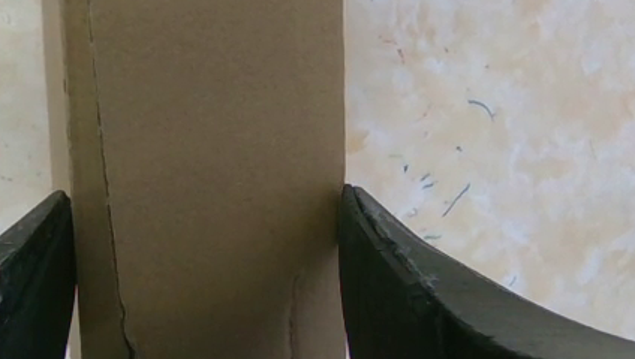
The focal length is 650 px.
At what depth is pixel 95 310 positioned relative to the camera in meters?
0.135

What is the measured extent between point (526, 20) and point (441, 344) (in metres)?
0.341

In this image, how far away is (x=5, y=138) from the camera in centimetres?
28.1

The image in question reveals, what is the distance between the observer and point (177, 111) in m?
0.126

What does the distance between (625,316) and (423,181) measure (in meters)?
0.180

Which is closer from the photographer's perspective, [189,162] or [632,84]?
[189,162]

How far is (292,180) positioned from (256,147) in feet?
0.036

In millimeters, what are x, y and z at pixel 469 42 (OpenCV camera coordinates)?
(84, -78, 372)

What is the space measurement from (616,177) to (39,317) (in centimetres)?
40.3

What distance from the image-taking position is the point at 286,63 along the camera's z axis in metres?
0.133

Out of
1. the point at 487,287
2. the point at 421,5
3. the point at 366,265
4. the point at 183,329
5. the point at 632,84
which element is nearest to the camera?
the point at 487,287

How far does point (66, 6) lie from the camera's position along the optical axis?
0.382ft

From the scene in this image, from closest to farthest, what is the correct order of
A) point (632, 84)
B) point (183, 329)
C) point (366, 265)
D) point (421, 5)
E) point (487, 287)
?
1. point (487, 287)
2. point (366, 265)
3. point (183, 329)
4. point (421, 5)
5. point (632, 84)

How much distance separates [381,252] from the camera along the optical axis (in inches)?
4.32

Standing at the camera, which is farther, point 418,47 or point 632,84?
point 632,84

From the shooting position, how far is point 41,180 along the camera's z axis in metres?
0.290

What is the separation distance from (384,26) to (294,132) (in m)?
0.228

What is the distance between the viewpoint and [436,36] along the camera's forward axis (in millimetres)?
363

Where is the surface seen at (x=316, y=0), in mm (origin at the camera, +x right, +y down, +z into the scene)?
(0, -37, 133)

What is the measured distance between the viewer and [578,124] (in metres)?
0.413

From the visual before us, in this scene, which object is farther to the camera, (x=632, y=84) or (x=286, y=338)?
(x=632, y=84)

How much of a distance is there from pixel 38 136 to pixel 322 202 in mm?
196

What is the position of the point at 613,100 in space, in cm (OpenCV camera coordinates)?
(18.0, -5.0, 42.1)
